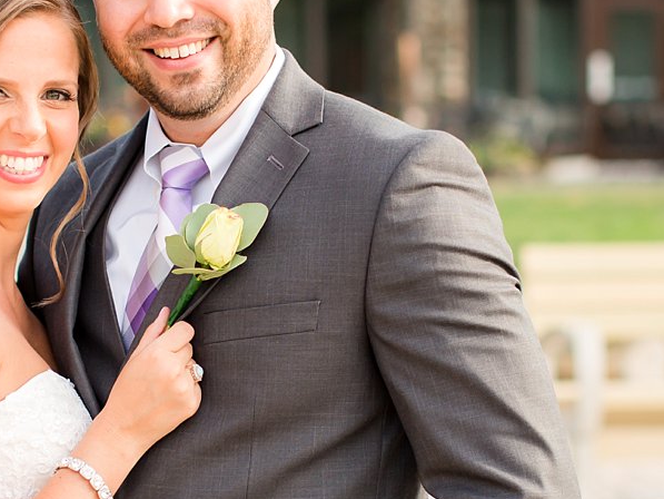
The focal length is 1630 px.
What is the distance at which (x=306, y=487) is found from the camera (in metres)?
2.23

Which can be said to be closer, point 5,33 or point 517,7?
point 5,33

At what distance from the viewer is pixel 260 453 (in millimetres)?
2213

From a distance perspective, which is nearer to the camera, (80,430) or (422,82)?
(80,430)

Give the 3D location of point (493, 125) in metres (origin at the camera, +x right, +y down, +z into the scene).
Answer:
(2.23, -1.72, 23.05)

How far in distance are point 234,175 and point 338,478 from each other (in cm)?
45

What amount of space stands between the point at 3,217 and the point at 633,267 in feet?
17.9

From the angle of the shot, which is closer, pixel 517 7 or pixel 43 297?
pixel 43 297

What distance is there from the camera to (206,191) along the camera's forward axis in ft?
7.80

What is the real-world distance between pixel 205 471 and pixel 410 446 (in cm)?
29

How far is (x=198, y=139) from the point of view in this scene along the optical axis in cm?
240

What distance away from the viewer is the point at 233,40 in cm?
230

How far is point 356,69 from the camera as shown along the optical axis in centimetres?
2498

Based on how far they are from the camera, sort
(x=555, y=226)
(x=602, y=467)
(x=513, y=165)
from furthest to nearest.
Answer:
(x=513, y=165), (x=555, y=226), (x=602, y=467)

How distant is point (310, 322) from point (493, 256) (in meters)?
0.26

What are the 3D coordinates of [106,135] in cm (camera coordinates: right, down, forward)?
(-271, -137, 1944)

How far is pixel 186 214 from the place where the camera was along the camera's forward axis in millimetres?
2384

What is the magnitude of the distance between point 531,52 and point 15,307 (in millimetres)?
22744

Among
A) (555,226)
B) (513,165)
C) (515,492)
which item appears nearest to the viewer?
(515,492)

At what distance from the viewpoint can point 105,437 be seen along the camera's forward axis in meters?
2.17

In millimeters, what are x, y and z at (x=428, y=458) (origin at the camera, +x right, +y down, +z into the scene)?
(128, 276, 2164)

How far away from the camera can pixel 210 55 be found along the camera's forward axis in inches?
90.5

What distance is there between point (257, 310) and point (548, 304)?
520 cm
